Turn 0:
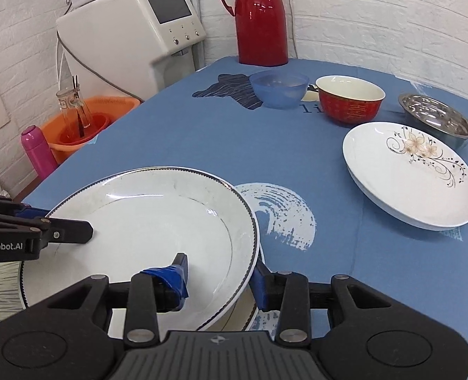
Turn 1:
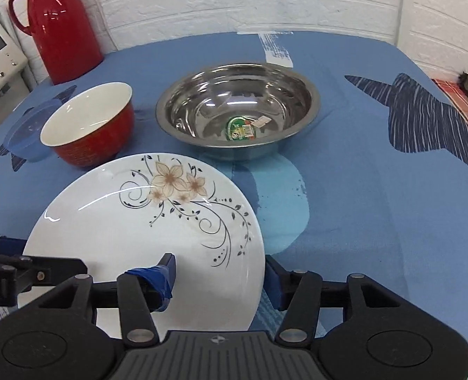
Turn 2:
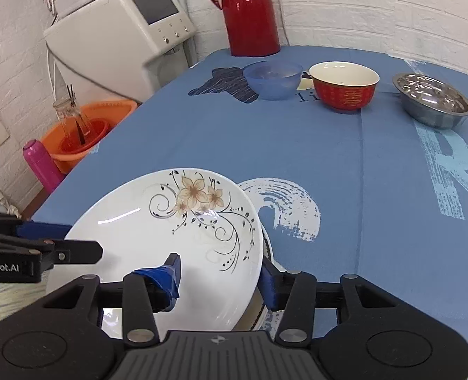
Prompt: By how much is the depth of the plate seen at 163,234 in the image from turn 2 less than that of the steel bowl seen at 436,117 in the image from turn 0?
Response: 5.8 inches

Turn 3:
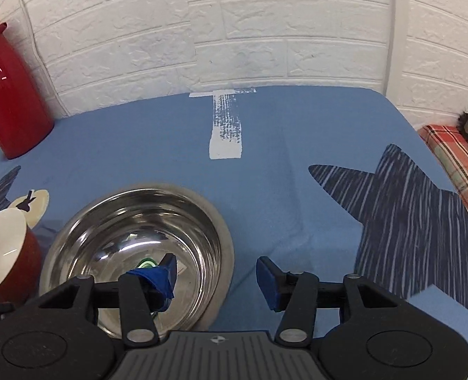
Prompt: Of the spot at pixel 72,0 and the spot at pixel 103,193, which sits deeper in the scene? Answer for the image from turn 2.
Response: the spot at pixel 72,0

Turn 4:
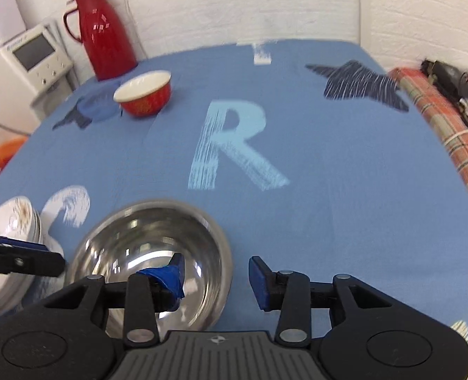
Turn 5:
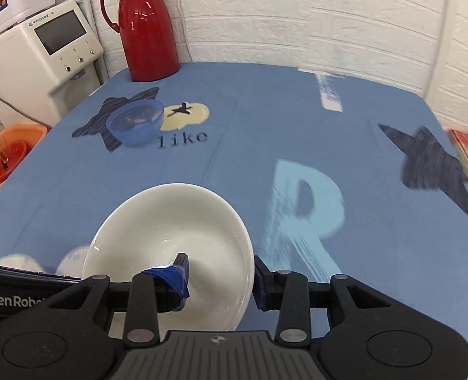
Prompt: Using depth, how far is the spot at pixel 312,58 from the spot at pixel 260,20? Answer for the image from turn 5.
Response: ~6.3 inches

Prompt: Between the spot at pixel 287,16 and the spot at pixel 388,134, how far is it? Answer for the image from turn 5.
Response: ~14.4 inches

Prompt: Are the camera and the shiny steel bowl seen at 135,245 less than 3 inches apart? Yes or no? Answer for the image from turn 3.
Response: no

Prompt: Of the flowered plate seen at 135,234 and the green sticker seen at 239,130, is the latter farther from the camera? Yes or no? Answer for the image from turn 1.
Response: yes

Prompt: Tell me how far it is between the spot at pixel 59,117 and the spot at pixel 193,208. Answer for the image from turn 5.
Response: ~27.7 inches

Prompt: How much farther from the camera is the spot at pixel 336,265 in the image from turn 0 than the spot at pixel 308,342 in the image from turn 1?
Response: 5.6 inches

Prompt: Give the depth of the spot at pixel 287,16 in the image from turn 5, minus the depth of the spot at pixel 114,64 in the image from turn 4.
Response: -4.9 inches

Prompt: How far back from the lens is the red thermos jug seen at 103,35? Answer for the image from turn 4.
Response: ~22.8 inches

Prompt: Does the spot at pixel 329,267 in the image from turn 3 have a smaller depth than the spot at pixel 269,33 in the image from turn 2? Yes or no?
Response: yes

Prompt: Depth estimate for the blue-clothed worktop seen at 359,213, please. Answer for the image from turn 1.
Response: ~7.4 inches

